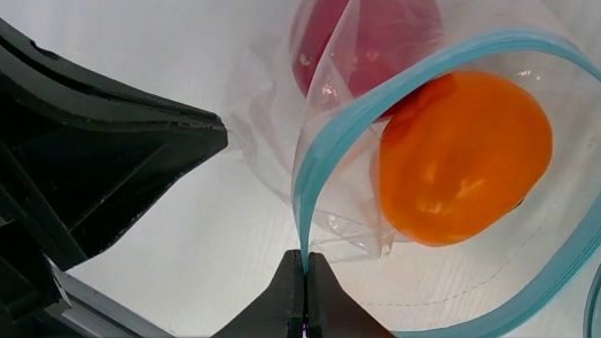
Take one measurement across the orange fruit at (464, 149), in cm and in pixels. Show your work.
True span ≈ 7.7 cm
Opposite edges: (382, 207), (534, 100)
Apparent span = √((534 - 382)² + (207 - 100)²) = 186 px
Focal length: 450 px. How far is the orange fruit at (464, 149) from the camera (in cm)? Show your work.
Distance = focal length · true span / apparent span = 450 · 7.7 / 186 = 18.6 cm
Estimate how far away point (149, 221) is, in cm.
36.6
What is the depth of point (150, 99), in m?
0.17
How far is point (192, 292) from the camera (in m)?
0.36
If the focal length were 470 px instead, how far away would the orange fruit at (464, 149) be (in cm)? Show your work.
Distance = focal length · true span / apparent span = 470 · 7.7 / 186 = 19.5 cm
